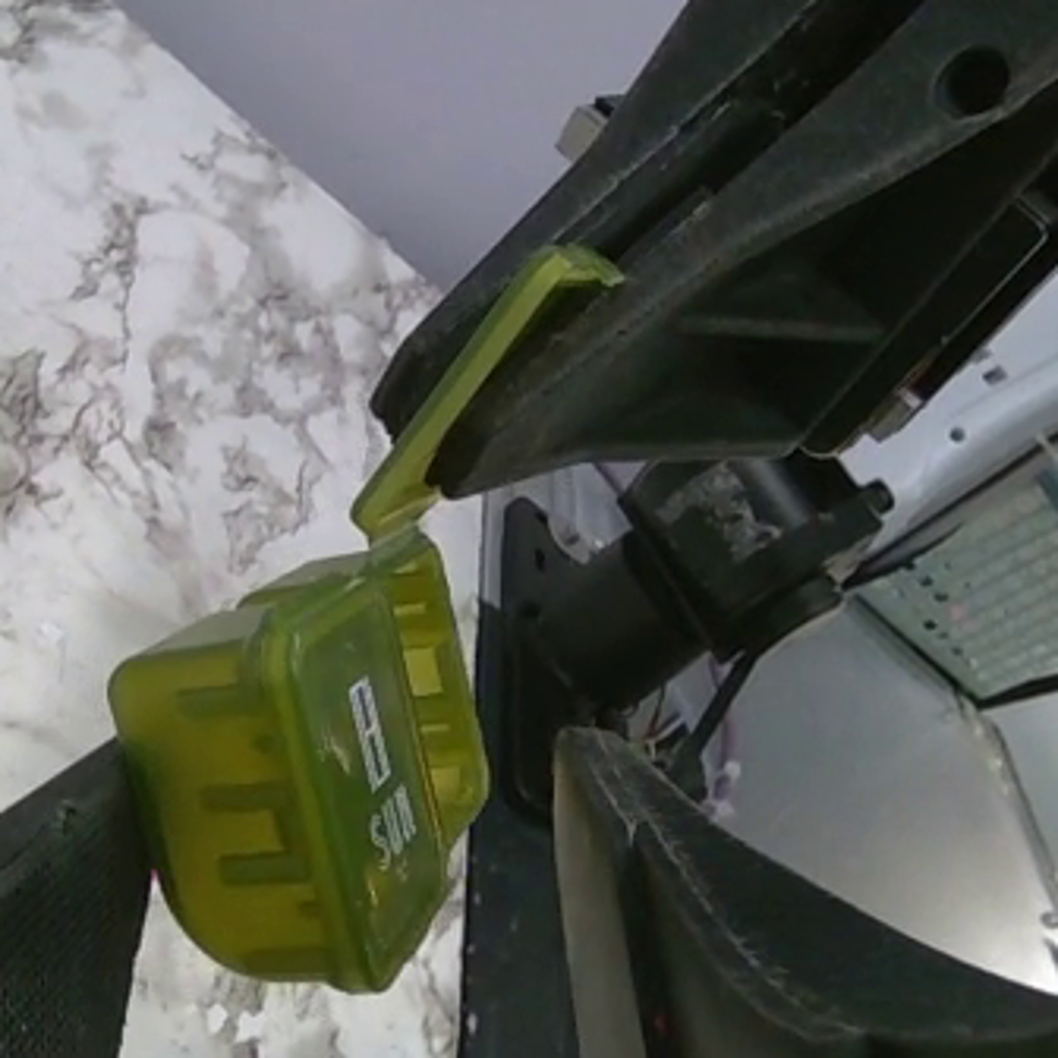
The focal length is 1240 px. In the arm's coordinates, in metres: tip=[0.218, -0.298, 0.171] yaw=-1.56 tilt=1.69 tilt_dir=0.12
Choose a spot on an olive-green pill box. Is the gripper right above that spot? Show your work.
Olive-green pill box: at (313, 779)
Spot straight below the gripper: (354, 755)
Error right in the image ≈ -0.010 m
Error up in the image ≈ -0.014 m
Image right, in the arm's axes = (cos(yaw), sin(yaw)) = (cos(-1.56), sin(-1.56)) = (0.011, -1.000)
Image up, in the arm's axes = (-sin(yaw), cos(yaw)) = (1.000, 0.011)
Move = error right × image right + error up × image up = -0.010 × (0.011, -1.000) + (-0.014) × (1.000, 0.011) = (-0.014, 0.010) m
New position = tip + move = (0.218, -0.298) + (-0.014, 0.010) = (0.204, -0.288) m
Distance to move = √((-0.014)² + 0.010²) = 0.017 m
Lined up (within 0.02 m)? 0.017 < 0.02, so yes
